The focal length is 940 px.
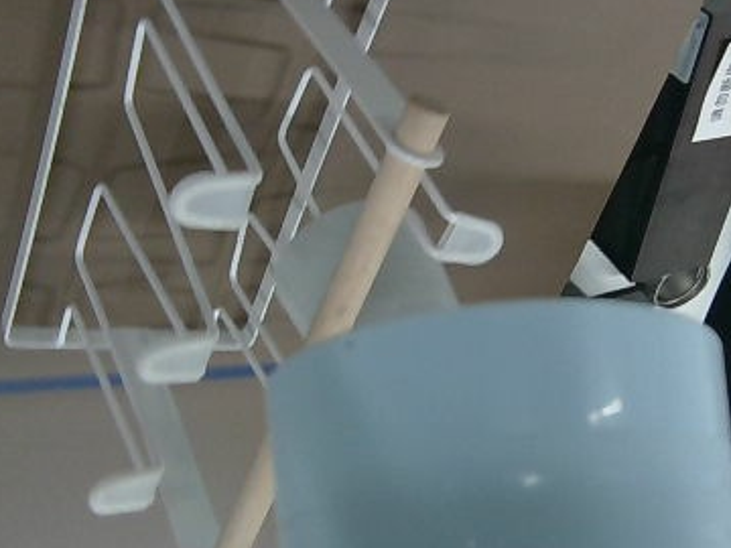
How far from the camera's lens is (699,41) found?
596 mm

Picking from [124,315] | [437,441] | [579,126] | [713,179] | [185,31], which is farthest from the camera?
[713,179]

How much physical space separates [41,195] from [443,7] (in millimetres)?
210

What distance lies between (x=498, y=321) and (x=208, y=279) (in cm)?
40.7

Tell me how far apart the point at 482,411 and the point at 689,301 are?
0.802 metres

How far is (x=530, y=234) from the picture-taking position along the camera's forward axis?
591 mm

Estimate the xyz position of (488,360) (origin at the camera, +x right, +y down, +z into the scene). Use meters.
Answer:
(0.016, 0.011, 0.120)

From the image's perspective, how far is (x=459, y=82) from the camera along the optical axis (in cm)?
49.6

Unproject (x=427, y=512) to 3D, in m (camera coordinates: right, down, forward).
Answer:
(0.008, 0.030, 0.118)

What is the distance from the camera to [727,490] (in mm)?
132

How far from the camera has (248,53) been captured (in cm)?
43.8

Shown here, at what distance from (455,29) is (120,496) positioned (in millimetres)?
273

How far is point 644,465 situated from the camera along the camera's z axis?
0.119 meters

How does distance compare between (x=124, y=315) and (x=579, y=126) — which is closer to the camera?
(x=124, y=315)

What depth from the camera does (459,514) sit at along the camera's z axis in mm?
116

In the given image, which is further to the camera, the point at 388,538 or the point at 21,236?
the point at 21,236

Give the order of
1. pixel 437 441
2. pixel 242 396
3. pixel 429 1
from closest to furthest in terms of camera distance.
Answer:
pixel 437 441, pixel 429 1, pixel 242 396

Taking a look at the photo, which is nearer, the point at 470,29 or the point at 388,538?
the point at 388,538

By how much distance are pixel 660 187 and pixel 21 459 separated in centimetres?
45.6

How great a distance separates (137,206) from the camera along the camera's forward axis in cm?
46.9

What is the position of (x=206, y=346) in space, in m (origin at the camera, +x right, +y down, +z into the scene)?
(-0.054, 0.025, 0.328)

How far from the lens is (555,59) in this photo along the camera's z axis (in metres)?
0.510
